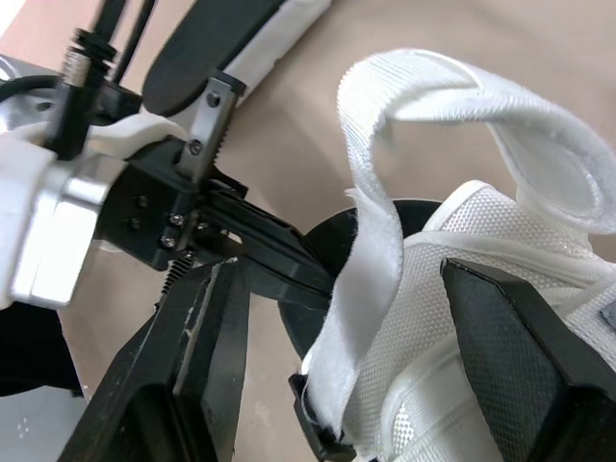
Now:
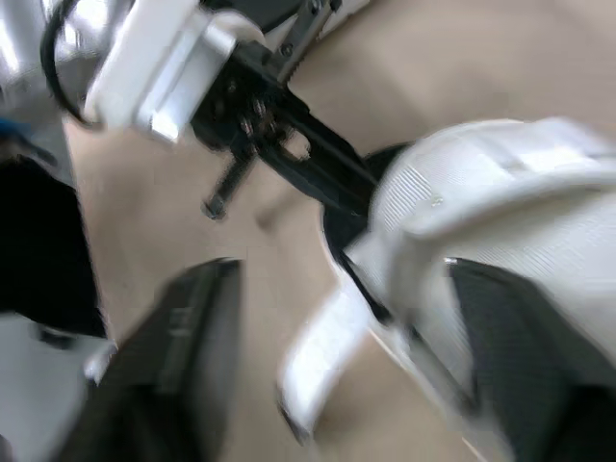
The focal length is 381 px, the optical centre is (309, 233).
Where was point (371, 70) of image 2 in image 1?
[309, 115]
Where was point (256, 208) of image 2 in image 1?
hidden
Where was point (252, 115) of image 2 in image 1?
[171, 227]
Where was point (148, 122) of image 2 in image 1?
[28, 292]
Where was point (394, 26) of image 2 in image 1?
[325, 62]
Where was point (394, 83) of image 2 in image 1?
[334, 125]
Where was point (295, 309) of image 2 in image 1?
[272, 394]
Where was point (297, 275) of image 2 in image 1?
[269, 356]
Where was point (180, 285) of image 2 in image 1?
on the gripper
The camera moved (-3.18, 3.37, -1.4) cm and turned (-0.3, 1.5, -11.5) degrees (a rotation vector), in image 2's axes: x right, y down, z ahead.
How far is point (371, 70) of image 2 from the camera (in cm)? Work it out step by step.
In image 1: (309, 115)
Lens distortion: small
With the camera's turn undone = (309, 115) rotated by (0.3, -1.5, 11.5) degrees = (323, 114)
Shift in x = 323 − 371 = -48 px
Pixels from centre = 323 − 309 = 14 px
Depth = (focal length × move right − pixels from centre × move ahead) / shift = (381 × (-3.18) − 14 × (-1.4)) / (-48) = (-1211.58 − (-19.6)) / (-48) = -1191.98 / (-48) = 24.8 cm
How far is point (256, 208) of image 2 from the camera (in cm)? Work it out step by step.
In image 1: hidden, so can't triangulate
Depth ≈ 24.1 cm
